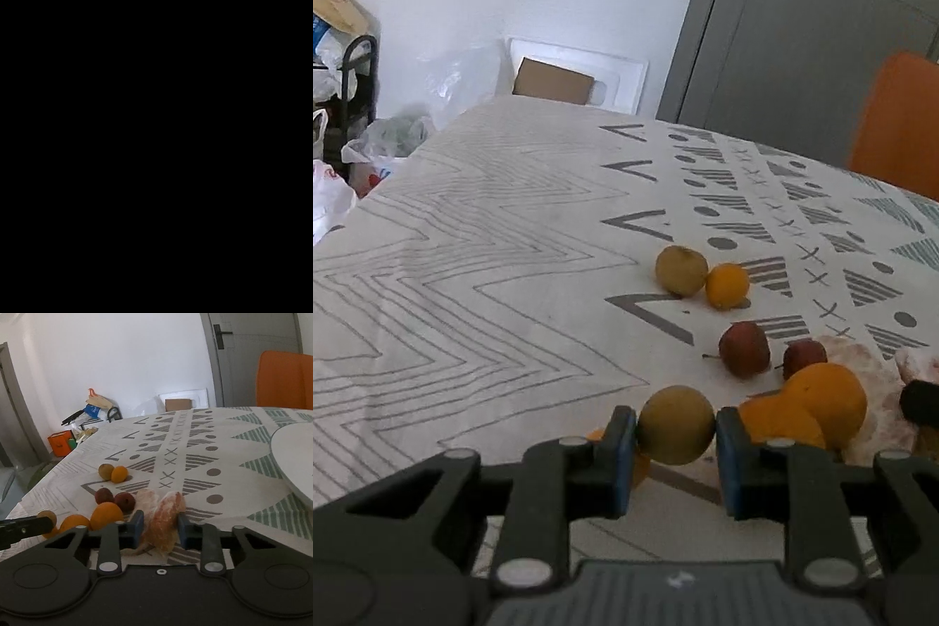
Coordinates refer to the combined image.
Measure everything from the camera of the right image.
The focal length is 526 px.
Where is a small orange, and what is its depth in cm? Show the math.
Location: (729, 285)
Edge pixels: (727, 264), (727, 310)
Span in pixels = 310 − 264 = 46 px
Actual span ≈ 2.5 cm
Depth = focal length × actual span ÷ span in pixels = 526 × 2.5 ÷ 46 = 28.6 cm
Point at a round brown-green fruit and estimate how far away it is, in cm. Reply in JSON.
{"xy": [677, 424], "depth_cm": 14.4}
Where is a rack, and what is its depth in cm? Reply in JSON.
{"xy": [371, 75], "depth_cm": 145.5}
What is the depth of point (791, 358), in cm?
24.7
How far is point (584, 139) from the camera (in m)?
0.424
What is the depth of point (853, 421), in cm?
21.0
